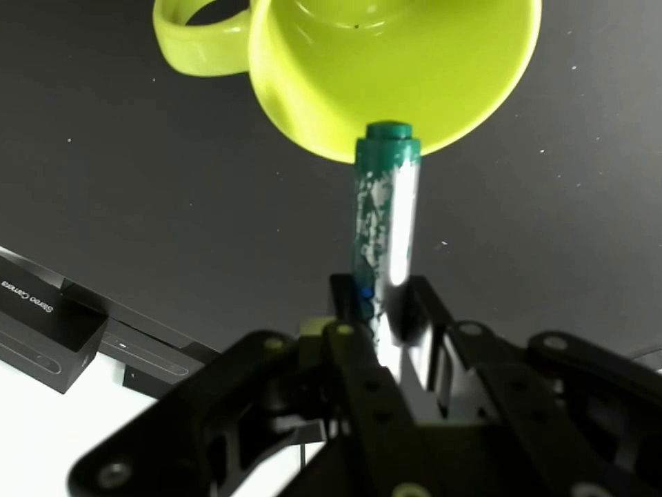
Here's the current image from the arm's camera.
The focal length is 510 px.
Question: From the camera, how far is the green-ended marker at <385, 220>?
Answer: 15.3 centimetres.

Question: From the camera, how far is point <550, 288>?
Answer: 44.2 centimetres.

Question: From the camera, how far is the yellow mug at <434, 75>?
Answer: 19.9 centimetres.

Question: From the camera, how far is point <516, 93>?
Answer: 28.5 centimetres.

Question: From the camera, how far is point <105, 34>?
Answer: 23.8 centimetres.

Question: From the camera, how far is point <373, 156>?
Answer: 15.0 centimetres.

